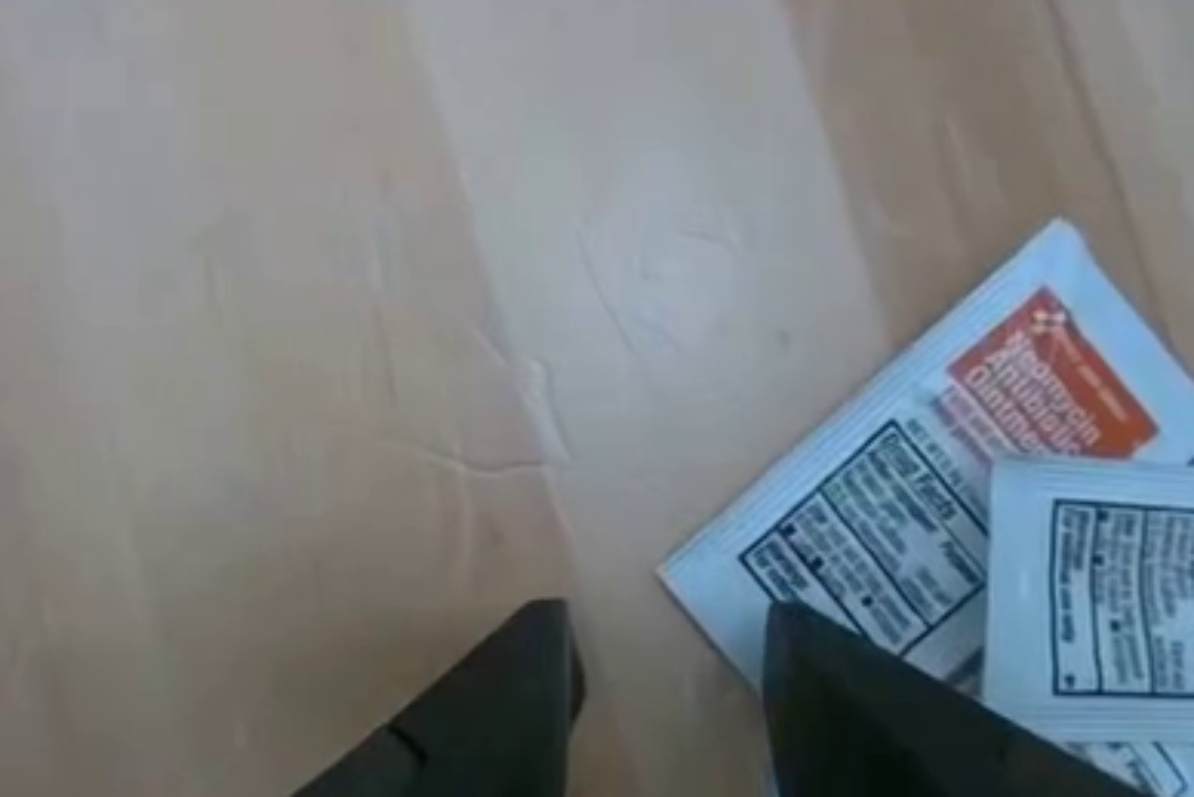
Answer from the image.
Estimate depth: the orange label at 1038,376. Around 116 mm.
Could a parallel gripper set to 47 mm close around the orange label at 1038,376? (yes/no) Yes.
